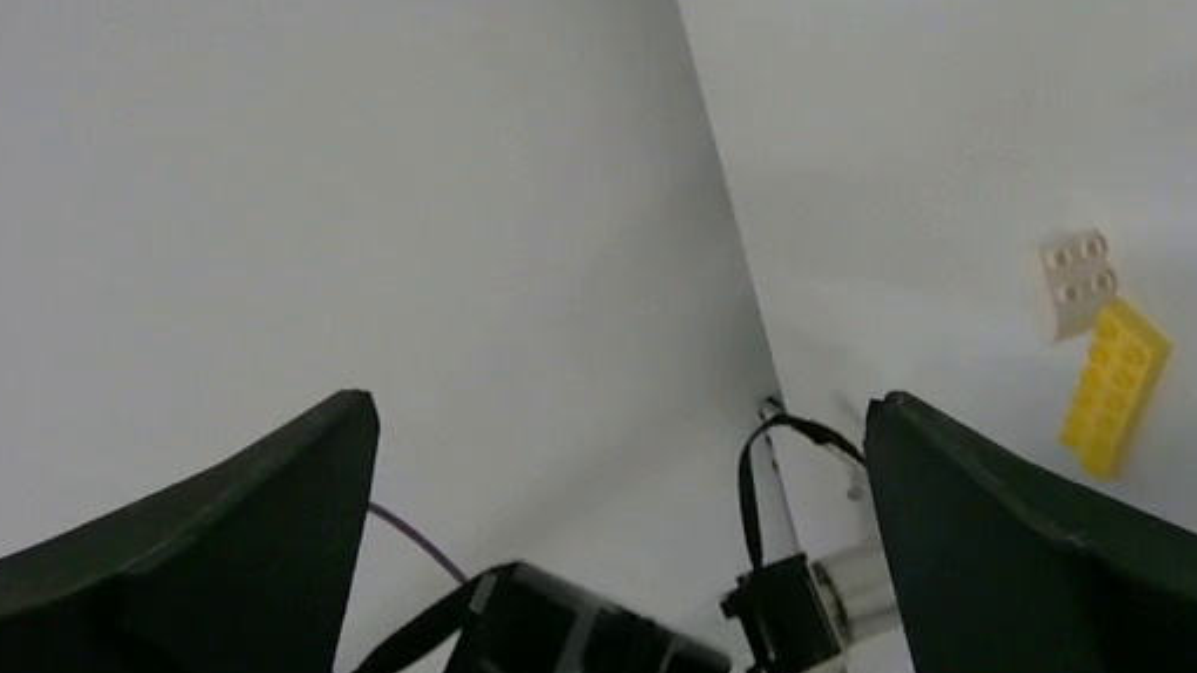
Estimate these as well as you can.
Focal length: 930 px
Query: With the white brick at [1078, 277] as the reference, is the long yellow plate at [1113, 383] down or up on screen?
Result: down
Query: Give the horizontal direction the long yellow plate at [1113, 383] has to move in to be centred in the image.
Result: left
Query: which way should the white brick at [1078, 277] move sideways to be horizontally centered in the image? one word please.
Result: left
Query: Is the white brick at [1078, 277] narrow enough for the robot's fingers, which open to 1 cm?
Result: No.
